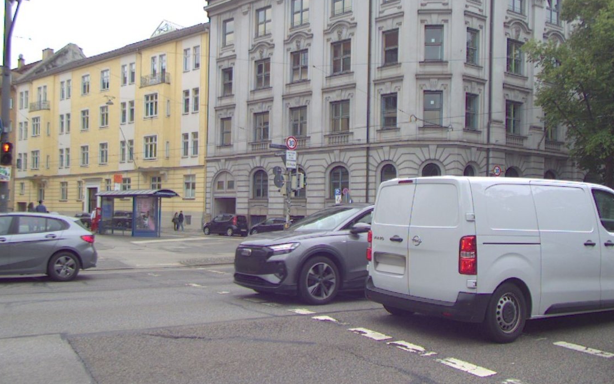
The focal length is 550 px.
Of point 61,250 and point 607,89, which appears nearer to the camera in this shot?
point 61,250

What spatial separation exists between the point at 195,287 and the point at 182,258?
6.36 metres

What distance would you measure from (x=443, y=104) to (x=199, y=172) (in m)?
22.5

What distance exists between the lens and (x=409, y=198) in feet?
19.6

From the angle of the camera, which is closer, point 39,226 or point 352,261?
point 352,261

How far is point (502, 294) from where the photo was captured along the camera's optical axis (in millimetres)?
6292

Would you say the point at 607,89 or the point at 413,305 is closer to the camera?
the point at 413,305

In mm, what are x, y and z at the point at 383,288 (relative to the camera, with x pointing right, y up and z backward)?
(846, -1028, -6107)

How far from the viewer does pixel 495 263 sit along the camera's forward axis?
245 inches

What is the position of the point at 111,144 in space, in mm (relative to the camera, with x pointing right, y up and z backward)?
(-20649, 4772, -56496)

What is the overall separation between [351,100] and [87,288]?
3129 cm

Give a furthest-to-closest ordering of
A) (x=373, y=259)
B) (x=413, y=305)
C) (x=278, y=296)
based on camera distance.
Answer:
(x=278, y=296) > (x=373, y=259) > (x=413, y=305)

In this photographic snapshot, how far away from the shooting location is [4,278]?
36.8 ft

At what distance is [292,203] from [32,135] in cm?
3957

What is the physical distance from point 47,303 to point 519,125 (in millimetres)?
38286

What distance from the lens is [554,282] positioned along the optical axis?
6.86 metres

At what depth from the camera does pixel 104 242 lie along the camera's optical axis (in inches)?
467

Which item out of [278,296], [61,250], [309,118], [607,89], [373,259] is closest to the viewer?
[373,259]

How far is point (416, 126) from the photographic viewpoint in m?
36.7

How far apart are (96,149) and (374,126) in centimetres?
3381

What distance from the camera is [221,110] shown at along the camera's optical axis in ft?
155

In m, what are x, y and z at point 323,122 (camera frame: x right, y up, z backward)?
(1.13, 4.91, -40.65)

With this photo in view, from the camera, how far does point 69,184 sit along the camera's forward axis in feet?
199
